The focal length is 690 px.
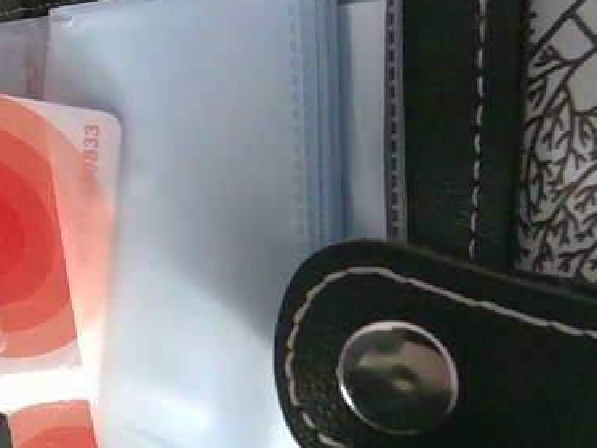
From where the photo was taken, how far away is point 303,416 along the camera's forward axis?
0.087 meters

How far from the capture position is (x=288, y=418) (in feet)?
0.292

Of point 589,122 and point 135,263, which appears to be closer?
point 589,122

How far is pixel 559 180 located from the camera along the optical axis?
8.0 cm

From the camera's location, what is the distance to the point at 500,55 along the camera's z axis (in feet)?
0.249

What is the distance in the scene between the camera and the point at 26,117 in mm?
113

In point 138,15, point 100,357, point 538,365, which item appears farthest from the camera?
point 100,357

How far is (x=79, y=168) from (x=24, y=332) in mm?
38

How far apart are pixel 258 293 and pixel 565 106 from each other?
44 millimetres

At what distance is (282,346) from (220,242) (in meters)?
0.020

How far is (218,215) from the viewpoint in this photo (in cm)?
9.9

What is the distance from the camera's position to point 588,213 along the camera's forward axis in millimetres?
79

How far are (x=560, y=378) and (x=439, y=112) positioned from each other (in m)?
0.030

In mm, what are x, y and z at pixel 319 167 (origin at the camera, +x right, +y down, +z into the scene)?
(2, -7, 87)

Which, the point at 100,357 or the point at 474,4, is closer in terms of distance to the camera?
the point at 474,4

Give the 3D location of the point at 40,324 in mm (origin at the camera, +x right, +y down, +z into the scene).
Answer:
(-50, 20, 128)

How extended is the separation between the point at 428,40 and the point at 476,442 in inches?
1.68

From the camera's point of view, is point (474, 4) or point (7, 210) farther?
point (7, 210)

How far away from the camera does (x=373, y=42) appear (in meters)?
0.081

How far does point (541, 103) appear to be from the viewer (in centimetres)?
7.9

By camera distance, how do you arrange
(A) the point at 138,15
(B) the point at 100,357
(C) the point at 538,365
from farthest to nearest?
1. (B) the point at 100,357
2. (A) the point at 138,15
3. (C) the point at 538,365

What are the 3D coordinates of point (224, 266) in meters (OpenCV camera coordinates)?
(-0.011, 0.006, 0.100)
